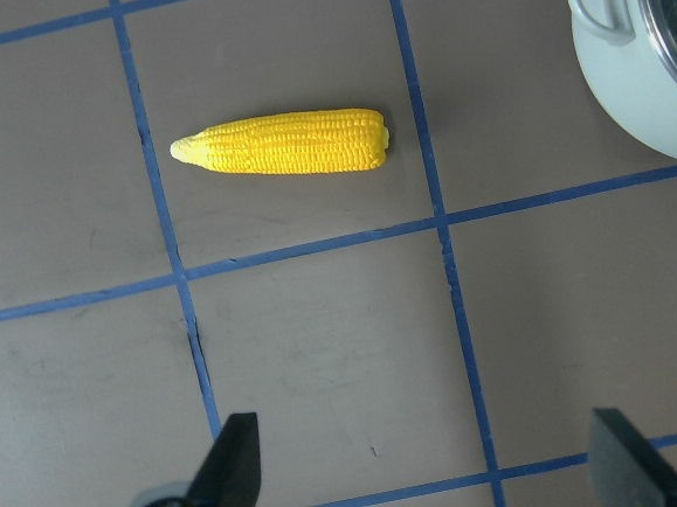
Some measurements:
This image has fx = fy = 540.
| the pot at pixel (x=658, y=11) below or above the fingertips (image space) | above |
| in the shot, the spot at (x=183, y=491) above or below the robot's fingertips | below |
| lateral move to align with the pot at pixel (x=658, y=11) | 15.9 cm to the right |
